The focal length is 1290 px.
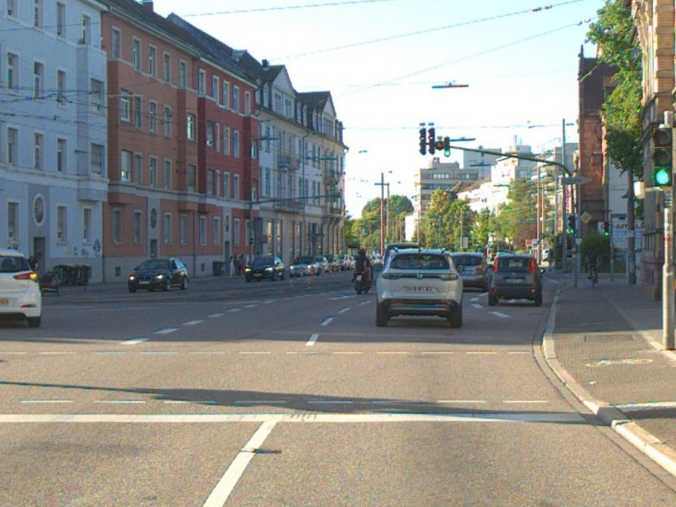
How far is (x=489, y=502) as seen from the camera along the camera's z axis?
313 inches

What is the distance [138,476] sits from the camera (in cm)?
868

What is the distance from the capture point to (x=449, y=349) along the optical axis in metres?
19.5

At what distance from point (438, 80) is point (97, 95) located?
23.5 metres

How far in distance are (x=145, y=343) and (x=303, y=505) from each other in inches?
491

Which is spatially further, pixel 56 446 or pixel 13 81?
pixel 13 81

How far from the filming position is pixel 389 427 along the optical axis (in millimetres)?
11259

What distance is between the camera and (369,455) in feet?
31.6

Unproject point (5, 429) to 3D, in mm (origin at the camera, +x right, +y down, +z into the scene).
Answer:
(-2744, 1387, 10766)

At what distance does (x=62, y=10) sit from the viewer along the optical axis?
2692 inches

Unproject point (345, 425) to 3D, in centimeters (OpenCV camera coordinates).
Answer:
(7, 144, 1129)

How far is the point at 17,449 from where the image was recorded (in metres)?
9.77

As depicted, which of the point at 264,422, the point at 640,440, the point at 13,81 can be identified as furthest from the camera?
the point at 13,81

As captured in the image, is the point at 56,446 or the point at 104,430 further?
the point at 104,430

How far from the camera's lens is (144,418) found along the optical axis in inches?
455

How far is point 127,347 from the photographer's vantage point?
63.5 feet

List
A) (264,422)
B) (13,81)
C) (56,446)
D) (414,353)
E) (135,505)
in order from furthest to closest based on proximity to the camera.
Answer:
(13,81) → (414,353) → (264,422) → (56,446) → (135,505)

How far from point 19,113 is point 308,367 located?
161 feet

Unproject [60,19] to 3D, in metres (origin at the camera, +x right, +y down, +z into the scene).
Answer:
(-14.57, -11.69, 68.18)

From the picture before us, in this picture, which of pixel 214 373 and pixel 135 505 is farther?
pixel 214 373

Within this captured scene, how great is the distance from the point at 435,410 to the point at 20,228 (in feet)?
173

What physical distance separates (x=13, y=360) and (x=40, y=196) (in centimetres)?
4921

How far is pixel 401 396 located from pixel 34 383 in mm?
4130
